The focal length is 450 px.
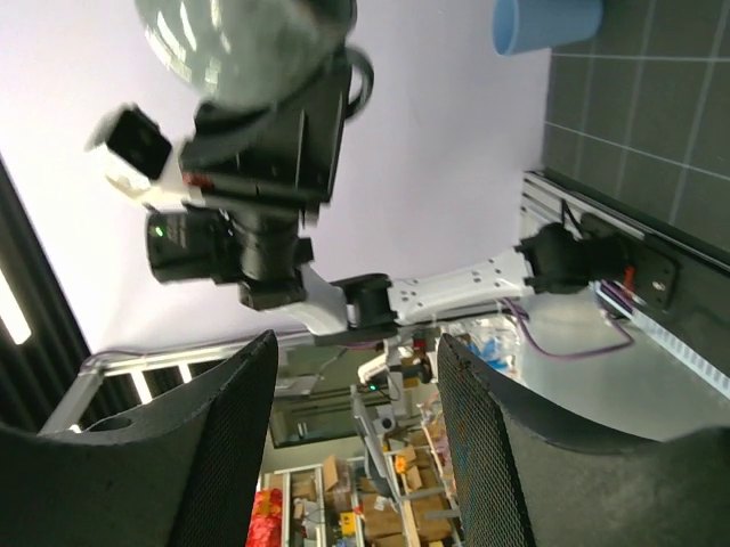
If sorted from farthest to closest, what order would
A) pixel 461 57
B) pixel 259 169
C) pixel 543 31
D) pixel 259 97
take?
1. pixel 461 57
2. pixel 543 31
3. pixel 259 169
4. pixel 259 97

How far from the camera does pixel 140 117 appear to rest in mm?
305

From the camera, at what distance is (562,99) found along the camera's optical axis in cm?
72.3

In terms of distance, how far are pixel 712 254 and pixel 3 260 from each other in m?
2.552

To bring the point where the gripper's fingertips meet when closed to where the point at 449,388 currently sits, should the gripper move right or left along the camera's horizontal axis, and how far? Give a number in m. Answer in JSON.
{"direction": "right", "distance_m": 0.024}

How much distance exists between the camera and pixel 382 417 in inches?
39.53

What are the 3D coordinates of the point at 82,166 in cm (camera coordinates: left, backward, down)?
(47.5, -74.0, -17.8)

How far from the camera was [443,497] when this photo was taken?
357.9 cm

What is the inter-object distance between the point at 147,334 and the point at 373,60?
67.0 cm

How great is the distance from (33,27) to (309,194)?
65.6 cm

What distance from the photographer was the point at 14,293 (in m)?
2.032

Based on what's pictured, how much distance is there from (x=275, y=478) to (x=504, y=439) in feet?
11.431

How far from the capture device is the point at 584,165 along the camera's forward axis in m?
0.688

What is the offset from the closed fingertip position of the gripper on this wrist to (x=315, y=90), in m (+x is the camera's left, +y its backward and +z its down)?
(0.026, -0.103, -0.122)

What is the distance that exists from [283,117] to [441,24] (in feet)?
1.963

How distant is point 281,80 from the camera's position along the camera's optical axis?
22.5 cm

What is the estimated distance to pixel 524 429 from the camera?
0.065 meters

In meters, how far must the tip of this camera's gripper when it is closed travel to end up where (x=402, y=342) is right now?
0.845

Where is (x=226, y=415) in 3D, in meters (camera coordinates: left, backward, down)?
(0.026, -0.082, 0.026)

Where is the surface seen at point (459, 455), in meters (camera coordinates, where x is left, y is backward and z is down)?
(-0.022, -0.105, 0.043)

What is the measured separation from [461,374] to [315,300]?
415mm

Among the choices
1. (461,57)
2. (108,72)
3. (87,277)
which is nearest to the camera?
(108,72)

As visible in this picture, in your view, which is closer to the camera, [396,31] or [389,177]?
[396,31]

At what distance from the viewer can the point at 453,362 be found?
0.365 ft

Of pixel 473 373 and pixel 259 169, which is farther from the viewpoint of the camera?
pixel 259 169

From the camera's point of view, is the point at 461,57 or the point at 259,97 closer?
the point at 259,97

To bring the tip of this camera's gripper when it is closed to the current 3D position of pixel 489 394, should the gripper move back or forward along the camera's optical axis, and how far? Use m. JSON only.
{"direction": "back", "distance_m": 0.064}
